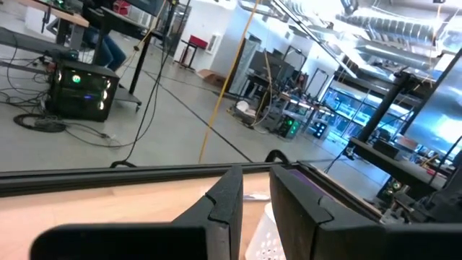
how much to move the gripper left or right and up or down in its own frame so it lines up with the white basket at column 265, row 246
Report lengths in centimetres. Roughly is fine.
It's 3 centimetres to the right and 18 centimetres down in the gripper's frame.
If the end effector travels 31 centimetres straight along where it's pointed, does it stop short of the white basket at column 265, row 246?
No
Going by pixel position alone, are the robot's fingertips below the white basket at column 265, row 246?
No.
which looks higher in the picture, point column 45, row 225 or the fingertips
In the picture, the fingertips appear higher than point column 45, row 225.
